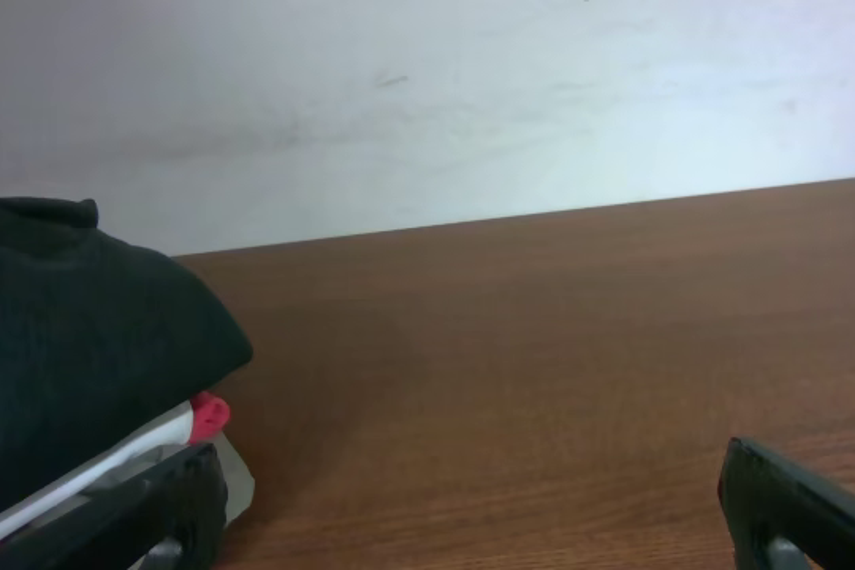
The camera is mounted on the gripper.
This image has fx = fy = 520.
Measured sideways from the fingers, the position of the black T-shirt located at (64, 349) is 17.0 cm left.
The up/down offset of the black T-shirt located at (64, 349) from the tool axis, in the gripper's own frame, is 4.4 cm down.
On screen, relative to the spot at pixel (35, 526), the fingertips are higher.
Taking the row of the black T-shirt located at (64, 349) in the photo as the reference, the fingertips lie below it.
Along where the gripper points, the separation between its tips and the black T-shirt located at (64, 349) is 10.6 cm.
